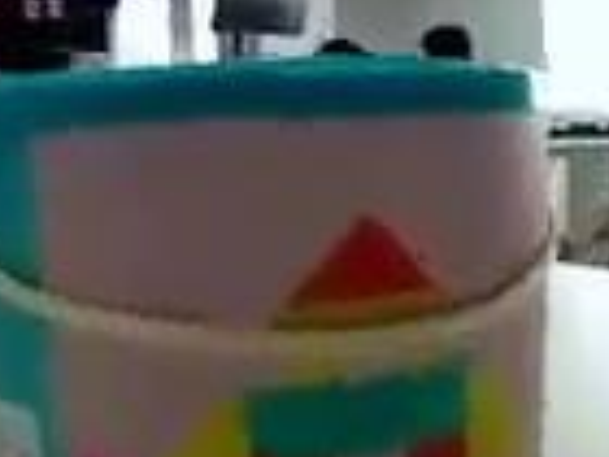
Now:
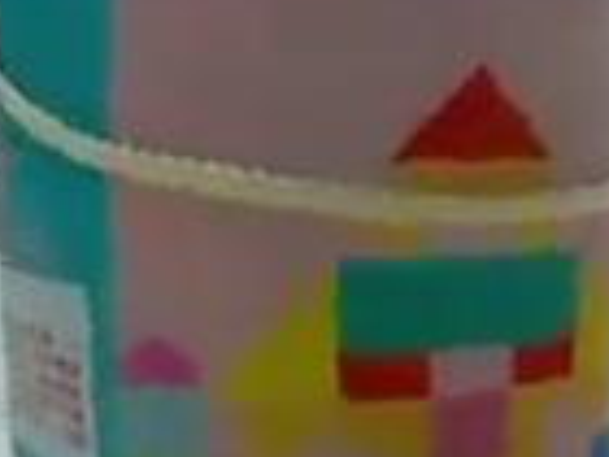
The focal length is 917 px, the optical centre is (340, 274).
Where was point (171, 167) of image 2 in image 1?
[99, 316]
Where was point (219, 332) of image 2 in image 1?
[151, 452]
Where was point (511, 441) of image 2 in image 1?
out of view
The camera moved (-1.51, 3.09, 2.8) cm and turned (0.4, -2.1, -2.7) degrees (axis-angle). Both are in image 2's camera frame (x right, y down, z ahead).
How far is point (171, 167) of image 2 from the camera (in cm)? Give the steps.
In image 1: (99, 316)
Lens distortion: too large to triangulate
Estimated depth: about 18.6 cm
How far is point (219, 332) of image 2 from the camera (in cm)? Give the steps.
In image 1: (151, 452)
Lens distortion: too large to triangulate
Estimated depth: about 19.2 cm
